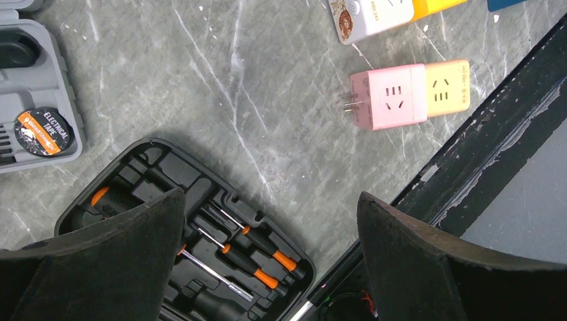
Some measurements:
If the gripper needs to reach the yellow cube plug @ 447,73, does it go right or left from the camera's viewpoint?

right

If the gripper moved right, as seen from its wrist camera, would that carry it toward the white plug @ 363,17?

yes

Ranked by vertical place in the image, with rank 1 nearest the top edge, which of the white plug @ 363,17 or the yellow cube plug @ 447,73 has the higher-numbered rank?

the yellow cube plug

